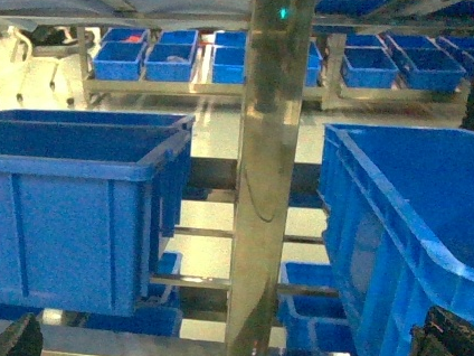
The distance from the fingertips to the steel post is 0.26 meters.
